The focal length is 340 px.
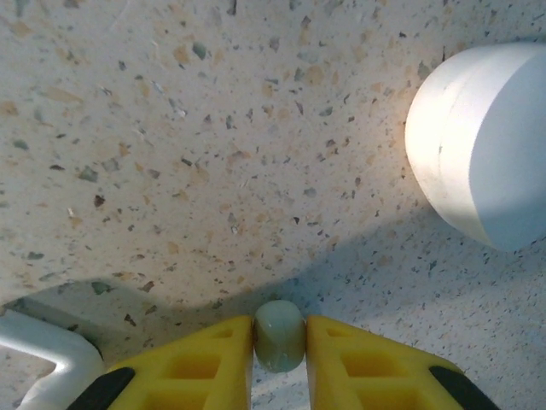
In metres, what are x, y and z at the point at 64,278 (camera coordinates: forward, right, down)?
(0.070, -0.044, 0.015)

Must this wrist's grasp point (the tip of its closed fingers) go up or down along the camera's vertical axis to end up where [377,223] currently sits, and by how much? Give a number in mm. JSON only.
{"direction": "up", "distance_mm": 30}

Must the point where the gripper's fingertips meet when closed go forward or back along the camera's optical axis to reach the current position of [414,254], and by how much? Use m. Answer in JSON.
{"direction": "forward", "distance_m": 0.024}

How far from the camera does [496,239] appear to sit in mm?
89

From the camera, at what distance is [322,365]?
0.213ft

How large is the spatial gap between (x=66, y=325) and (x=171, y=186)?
0.129ft

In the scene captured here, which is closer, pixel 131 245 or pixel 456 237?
pixel 131 245

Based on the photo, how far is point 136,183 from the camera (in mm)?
68

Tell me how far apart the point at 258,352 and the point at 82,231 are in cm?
5.4

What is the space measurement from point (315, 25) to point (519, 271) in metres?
0.16

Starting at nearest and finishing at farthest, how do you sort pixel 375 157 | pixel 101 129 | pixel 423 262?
pixel 101 129 → pixel 375 157 → pixel 423 262

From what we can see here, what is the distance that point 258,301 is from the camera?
0.10 m

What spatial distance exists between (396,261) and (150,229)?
0.08 m

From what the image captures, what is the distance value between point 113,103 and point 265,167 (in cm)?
3.4

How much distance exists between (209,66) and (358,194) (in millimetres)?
53

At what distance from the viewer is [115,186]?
0.218 feet

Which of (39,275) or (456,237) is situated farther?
(456,237)

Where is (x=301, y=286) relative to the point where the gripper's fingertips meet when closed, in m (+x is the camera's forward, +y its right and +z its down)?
(0.007, 0.007, -0.011)

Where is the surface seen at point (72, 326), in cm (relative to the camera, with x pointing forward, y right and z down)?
(7.5, -4.5, 2.7)

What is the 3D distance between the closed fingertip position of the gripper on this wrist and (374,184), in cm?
5.0

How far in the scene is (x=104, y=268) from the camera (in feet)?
0.24

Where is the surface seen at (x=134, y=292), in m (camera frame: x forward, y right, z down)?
(0.078, -0.033, 0.020)

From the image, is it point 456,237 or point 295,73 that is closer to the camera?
point 295,73

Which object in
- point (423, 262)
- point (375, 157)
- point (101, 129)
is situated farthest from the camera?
point (423, 262)

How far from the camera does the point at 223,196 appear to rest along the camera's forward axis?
77 millimetres

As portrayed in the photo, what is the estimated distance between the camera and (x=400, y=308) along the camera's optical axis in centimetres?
12.8

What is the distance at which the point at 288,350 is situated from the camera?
0.09 m
